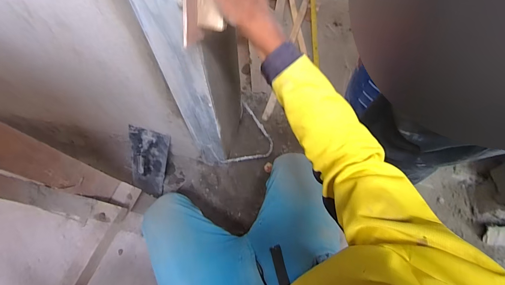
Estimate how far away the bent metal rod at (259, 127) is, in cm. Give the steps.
Endpoints: (243, 100), (223, 163)
Real span ≈ 20.1 cm
Span in the image = √((243 − 223)² + (163 − 100)²) = 66 px
Focal length ≈ 280 px
Distance = focal length × real span ÷ span in the image = 280 × 20.1 ÷ 66 = 85.3 cm
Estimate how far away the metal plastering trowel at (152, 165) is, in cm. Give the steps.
Endpoints: (153, 130), (144, 191)
Real span ≈ 18.4 cm
Span in the image = √((153 − 144)² + (191 − 130)²) = 62 px
Distance = focal length × real span ÷ span in the image = 280 × 18.4 ÷ 62 = 83.1 cm
